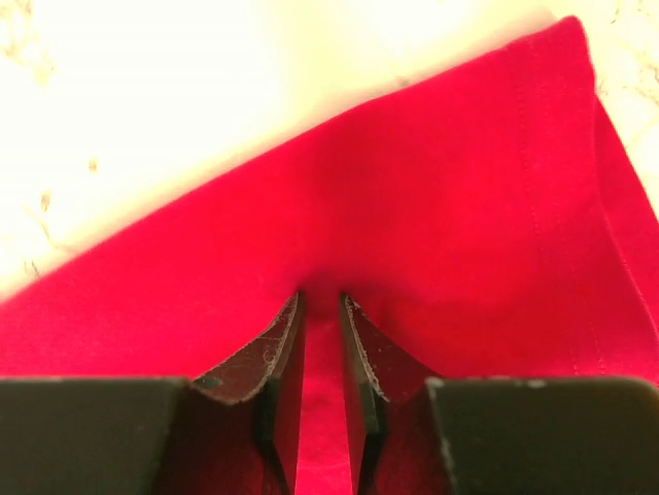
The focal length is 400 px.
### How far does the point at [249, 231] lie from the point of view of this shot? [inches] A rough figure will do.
6

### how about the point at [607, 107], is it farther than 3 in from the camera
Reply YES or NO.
YES

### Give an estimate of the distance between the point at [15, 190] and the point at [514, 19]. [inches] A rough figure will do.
8

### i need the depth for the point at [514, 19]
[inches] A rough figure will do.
5

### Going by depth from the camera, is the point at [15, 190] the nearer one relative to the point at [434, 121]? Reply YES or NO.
NO

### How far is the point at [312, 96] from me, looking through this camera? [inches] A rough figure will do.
6

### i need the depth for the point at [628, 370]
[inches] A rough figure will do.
5

